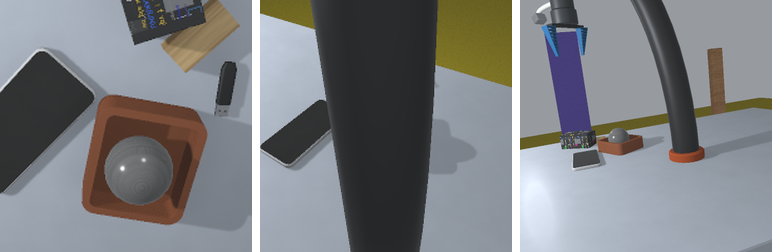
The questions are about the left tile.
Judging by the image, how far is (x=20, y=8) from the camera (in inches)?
15.55

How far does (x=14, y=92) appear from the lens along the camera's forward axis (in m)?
0.418

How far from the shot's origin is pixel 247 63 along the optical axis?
1.409 ft

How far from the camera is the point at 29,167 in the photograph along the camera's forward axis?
45.2 cm

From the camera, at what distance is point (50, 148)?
0.453 meters

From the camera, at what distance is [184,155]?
0.454 metres
